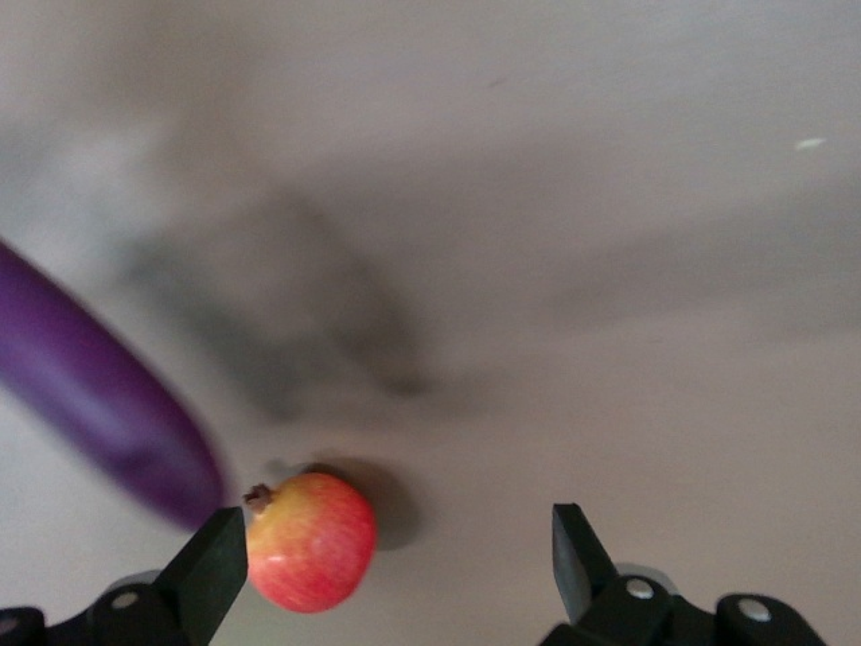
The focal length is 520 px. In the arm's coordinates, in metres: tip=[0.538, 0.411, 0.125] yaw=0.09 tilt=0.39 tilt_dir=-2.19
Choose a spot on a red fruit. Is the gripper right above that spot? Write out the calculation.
Red fruit: at (312, 532)
Where the gripper would land: (468, 353)
Error right in the picture ~ -0.073 m
Error up in the picture ~ -0.091 m
Picture right, in the arm's axes = (cos(yaw), sin(yaw)) = (cos(0.09), sin(0.09)) = (0.996, 0.090)
Picture up, in the arm's axes = (-sin(yaw), cos(yaw)) = (-0.090, 0.996)
Move = error right * picture right + error up * picture up = -0.073 * (0.996, 0.090) + (-0.091) * (-0.090, 0.996) = (-0.065, -0.097) m
Target = tip + move = (0.538, 0.411) + (-0.065, -0.097) = (0.473, 0.314) m
Distance to move = sqrt((-0.065)**2 + (-0.097)**2) = 0.117 m
Lined up (within 0.02 m)? 0.117 >= 0.02, so no
